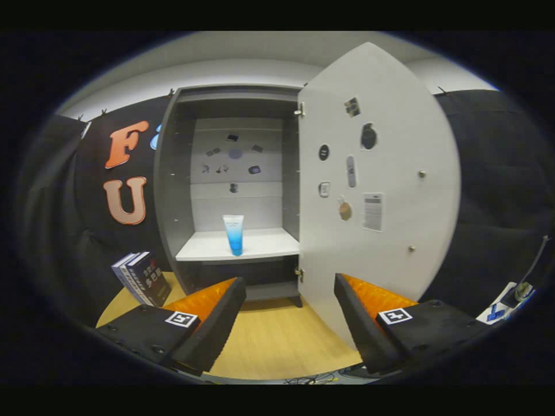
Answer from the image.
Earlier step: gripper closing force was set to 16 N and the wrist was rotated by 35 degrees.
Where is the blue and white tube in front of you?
The tube is standing on the white shelf inside the cabinet.
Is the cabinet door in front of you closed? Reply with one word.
No
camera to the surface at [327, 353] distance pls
About 0.382 metres from the camera.
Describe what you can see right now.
A fisheye view shows two gripper fingers in front of an open grey and white cabinet with a tube inside, with stickers on its door, books to the left and large letters on a dark curtain.
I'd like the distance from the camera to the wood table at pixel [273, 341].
About 0.458 metres.
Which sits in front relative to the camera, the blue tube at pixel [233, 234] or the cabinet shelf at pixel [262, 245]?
The blue tube is closer to the camera.
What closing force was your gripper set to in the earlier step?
Your gripper's closing force was set to 16 N.
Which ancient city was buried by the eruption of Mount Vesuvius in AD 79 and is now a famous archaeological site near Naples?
The city was Pompeii.
